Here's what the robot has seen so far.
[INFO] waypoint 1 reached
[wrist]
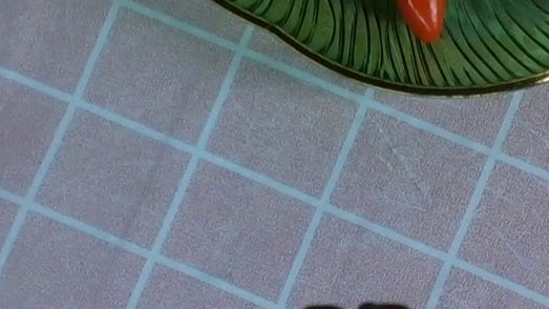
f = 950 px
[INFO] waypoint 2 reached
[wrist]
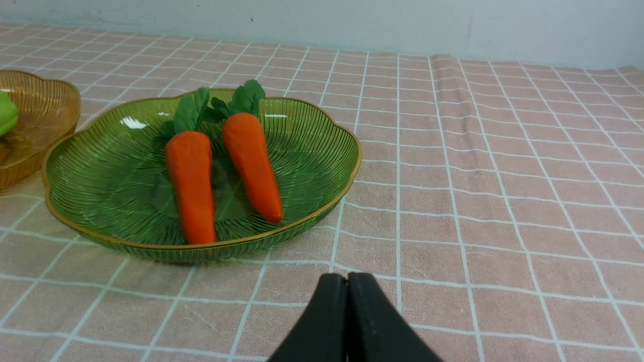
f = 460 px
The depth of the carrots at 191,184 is 35.9 centimeters.
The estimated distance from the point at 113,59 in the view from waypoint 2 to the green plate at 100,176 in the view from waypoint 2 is 32.8 centimeters.
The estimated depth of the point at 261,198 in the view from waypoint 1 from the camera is 34.4 centimeters.
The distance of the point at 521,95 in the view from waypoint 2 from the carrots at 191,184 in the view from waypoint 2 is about 46.0 centimeters.
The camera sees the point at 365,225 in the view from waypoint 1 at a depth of 34.0 centimeters.
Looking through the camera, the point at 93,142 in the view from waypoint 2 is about 40.1 centimeters away.
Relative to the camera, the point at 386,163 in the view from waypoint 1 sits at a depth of 33.9 centimeters.
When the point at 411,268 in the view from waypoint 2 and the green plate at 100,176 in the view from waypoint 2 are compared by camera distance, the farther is the green plate at 100,176 in the view from waypoint 2.
